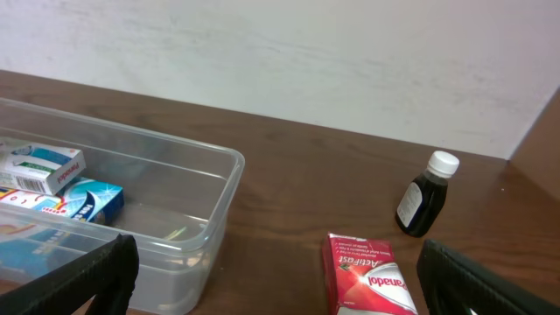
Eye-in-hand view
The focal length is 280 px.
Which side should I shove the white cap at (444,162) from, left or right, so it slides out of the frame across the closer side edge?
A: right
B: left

B

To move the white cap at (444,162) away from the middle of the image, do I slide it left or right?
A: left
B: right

B

